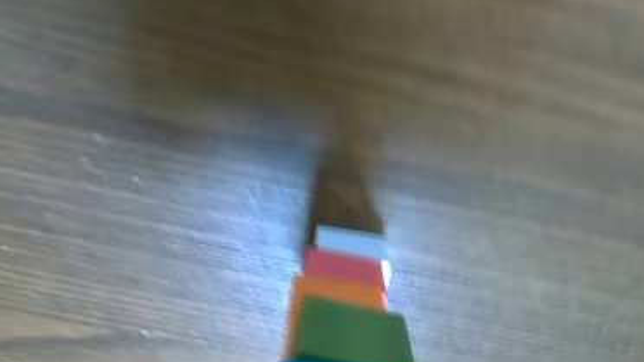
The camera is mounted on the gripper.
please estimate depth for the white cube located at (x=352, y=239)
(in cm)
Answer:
20.8
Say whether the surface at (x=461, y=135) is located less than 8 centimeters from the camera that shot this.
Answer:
No
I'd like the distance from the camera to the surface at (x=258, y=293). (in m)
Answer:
0.222
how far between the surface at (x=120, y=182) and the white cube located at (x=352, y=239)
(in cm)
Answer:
9.0
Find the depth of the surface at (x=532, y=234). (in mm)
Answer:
213
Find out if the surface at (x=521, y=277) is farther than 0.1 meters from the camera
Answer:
Yes
